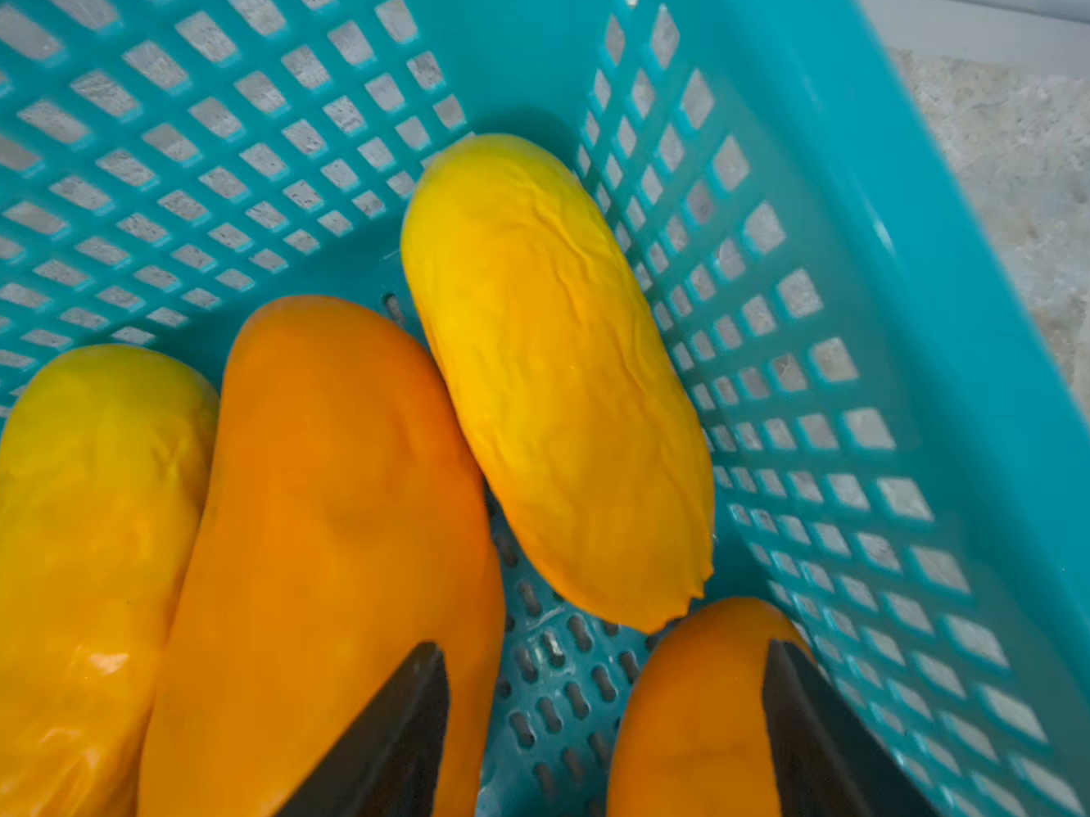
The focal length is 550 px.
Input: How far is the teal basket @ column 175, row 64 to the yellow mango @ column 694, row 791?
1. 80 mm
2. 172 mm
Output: 2.
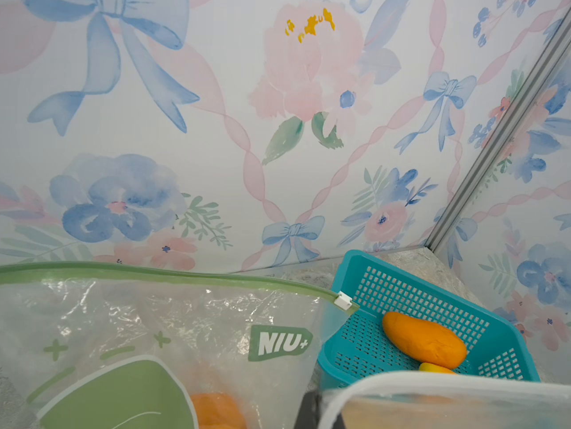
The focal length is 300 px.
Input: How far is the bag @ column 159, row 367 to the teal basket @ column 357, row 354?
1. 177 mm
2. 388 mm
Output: 2.
